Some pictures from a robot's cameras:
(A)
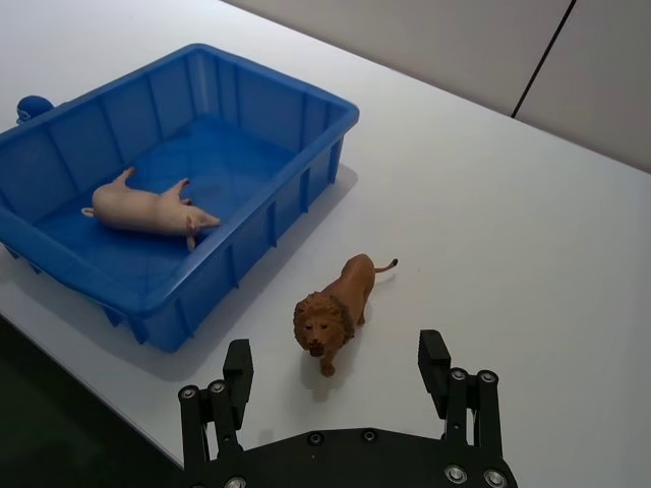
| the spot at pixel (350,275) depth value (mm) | 253 |
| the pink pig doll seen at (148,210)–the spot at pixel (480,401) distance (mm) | 252 |
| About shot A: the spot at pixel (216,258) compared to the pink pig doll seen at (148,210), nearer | spot at pixel (216,258) |
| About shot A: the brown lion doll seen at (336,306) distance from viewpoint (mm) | 217 |
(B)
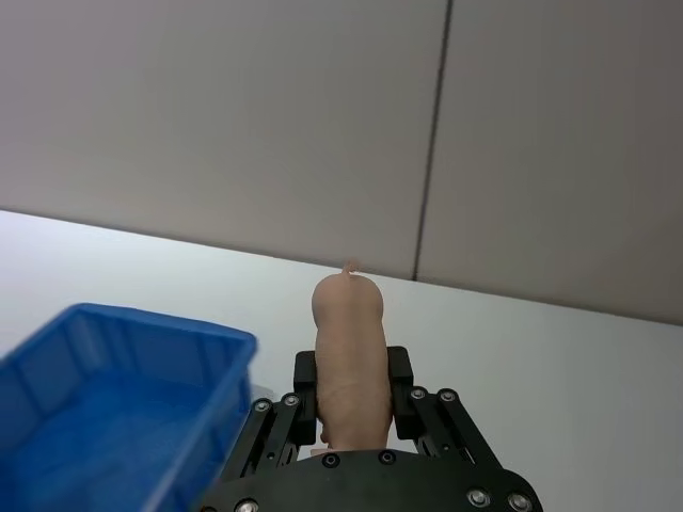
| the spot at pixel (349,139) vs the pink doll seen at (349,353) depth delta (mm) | 331 |
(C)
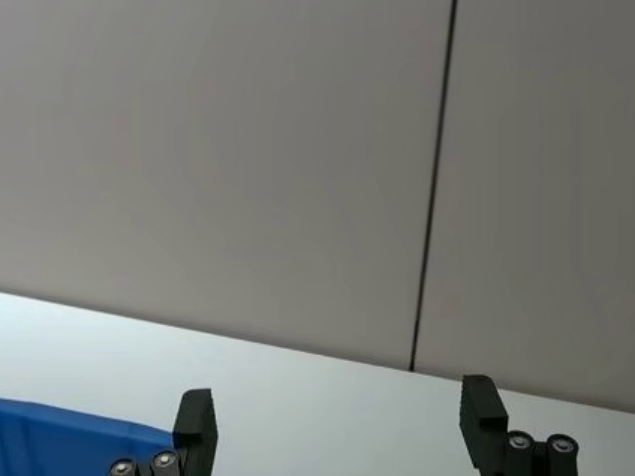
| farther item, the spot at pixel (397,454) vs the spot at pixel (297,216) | spot at pixel (297,216) |
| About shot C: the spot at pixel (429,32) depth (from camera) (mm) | 472 |
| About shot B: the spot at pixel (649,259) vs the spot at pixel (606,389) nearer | spot at pixel (606,389) |
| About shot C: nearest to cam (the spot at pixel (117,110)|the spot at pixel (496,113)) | spot at pixel (496,113) |
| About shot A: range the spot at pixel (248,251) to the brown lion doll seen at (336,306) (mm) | 97 |
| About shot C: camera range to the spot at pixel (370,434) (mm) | 486 |
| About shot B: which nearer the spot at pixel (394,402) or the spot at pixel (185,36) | spot at pixel (394,402) |
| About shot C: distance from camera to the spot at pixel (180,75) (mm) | 547 |
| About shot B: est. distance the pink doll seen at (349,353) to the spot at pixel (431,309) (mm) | 352 |
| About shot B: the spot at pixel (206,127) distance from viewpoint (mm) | 537 |
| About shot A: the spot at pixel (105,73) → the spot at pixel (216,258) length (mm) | 363 |
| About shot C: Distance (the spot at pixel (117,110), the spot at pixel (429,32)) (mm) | 306 |
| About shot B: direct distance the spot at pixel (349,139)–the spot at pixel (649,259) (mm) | 357 |
